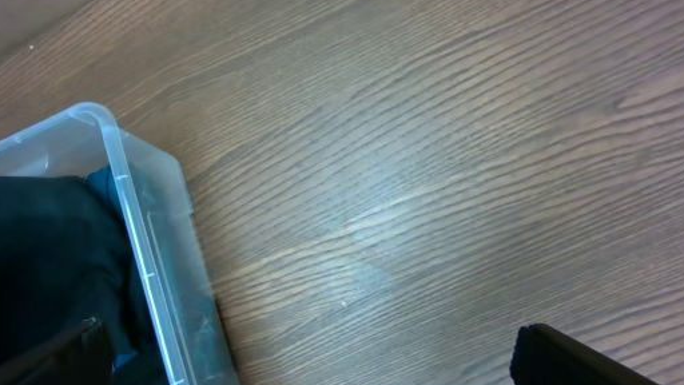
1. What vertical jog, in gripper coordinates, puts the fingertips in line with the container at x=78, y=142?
5.3 centimetres down
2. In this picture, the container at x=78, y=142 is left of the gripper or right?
left
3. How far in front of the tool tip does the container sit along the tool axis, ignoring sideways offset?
approximately 29.5 centimetres
